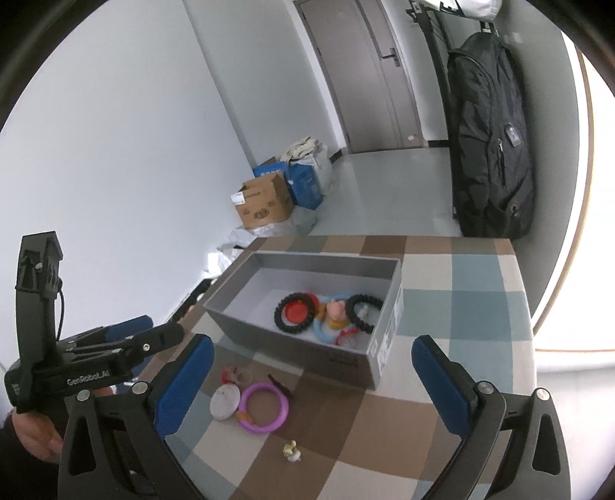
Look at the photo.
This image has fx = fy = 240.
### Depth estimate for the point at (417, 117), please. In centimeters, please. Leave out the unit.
179.0

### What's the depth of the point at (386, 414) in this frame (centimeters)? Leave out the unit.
15.3

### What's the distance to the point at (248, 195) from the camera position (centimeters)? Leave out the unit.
113.4

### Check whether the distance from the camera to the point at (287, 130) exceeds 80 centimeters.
yes

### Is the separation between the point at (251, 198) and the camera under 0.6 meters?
no

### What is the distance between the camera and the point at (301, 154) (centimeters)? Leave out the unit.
136.7

